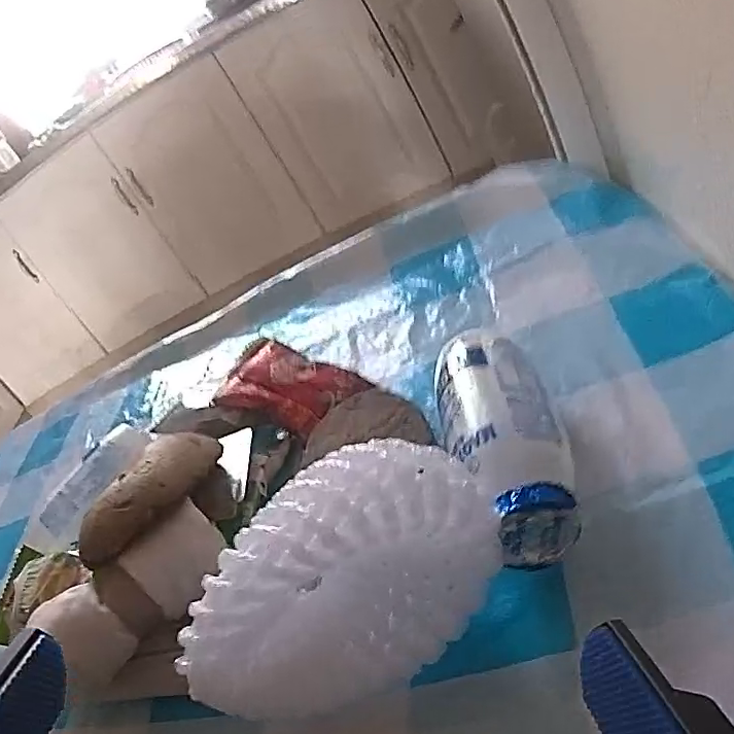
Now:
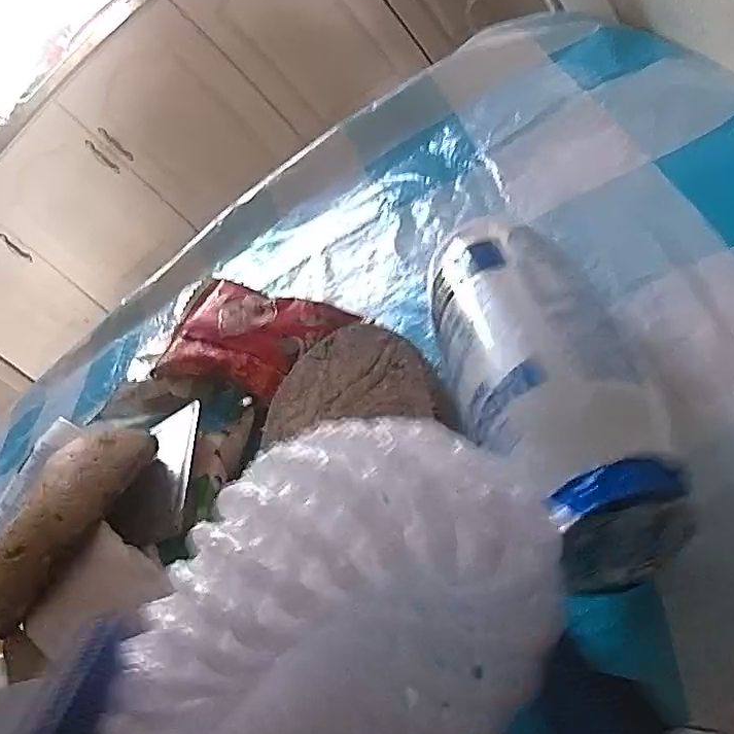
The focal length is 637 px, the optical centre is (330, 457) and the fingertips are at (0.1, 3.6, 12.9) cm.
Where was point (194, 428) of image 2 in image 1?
[249, 446]
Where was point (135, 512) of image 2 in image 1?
[204, 496]
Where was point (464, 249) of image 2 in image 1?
[464, 350]
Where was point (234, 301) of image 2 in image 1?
[282, 357]
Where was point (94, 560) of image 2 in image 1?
[181, 519]
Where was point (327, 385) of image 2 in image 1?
[354, 427]
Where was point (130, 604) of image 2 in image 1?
[202, 552]
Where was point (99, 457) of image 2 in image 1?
[190, 450]
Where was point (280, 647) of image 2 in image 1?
[319, 569]
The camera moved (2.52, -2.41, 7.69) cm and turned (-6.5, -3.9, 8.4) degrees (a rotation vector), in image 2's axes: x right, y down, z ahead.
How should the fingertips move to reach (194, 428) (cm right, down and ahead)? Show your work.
Match in image 1: (249, 446)
Lens distortion: small
With the camera's turn undone = (249, 446) rotated by (6.5, 3.9, -8.4) degrees = (286, 383)
Parallax in x = 286 - 194 = 92 px
Pixels from centre = 286 - 330 = -44 px
Depth = (focal length * move right - pixels from centre * move ahead) / parallax = (637 * 2.52 - (-44) * 7.69) / 92 = (1605.24 - (-338.36)) / 92 = 1943.6 / 92 = 21.1 cm
Right of the camera = (x - centre x) * depth / focal length = (194 - 330) * 21.1 / 637 = -4.5 cm
Down from the camera = (y - centre y) * depth / focal length = (428 - 457) * 21.1 / 637 = -1.0 cm
From the fingertips = (right, down, depth) - fingertips = (-4.5, -1.0, 21.1) - (0.1, 3.6, 12.9) = (-4.6, -4.6, 8.2) cm
Would closing now pinch that exact spot? no
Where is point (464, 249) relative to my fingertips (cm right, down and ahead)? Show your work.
Match in image 1: (464, 350)
Lens distortion: too large to triangulate
Estimated depth ≈ 15.1 cm
Right of the camera ≈ 3.4 cm
Down from the camera ≈ -5.2 cm
From the fingertips = (right, down, depth) - fingertips = (3.4, -5.2, 15.1) - (0.1, 3.6, 12.9) = (3.3, -8.8, 2.2) cm
Would closing now pinch that exact spot? no
